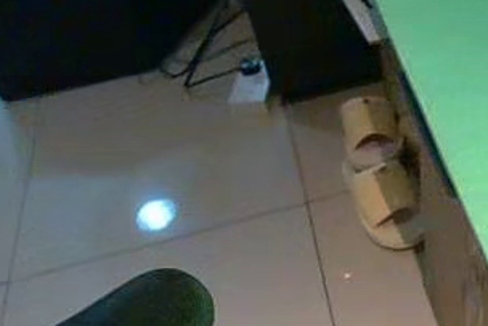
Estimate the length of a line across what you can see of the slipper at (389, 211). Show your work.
Physical size ≈ 13.5 cm
Endpoints: (373, 168), (403, 249)
Size in the image = sqrt((403 - 373)^2 + (249 - 168)^2) = 86 px
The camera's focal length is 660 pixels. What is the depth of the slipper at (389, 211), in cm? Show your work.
Distance = focal length * physical size / size in the image = 660 * 13.5 / 86 = 103.6 cm
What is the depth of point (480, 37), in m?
0.400
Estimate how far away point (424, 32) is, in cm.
40.9
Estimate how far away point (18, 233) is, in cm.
114.6
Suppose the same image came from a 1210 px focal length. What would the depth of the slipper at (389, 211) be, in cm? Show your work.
Distance = focal length * physical size / size in the image = 1210 * 13.5 / 86 = 189.9 cm
